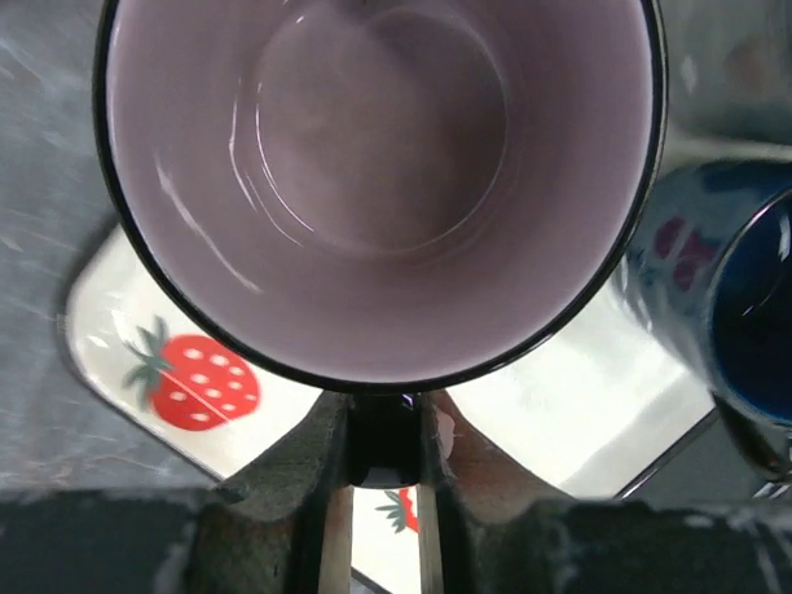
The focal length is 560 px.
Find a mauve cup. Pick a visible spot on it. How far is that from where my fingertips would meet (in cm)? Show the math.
Where the fingertips would meet: at (385, 383), depth ~ 14.9 cm
Mauve cup: at (378, 158), depth ~ 14.0 cm
Forward = object depth - fingertip depth = 14.0 - 14.9 = -0.9 cm
Right of the fingertips ~ -0.2 cm
Down from the fingertips ~ -5.7 cm
Distance = sqrt(forward**2 + right**2 + down**2) = sqrt((-0.9)**2 + (-0.2)**2 + (-5.7)**2) = 5.8 cm
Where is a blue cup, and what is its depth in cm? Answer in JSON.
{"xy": [774, 277], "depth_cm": 24.6}
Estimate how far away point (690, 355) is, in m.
0.187
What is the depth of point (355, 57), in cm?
13.5
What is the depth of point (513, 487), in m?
0.075
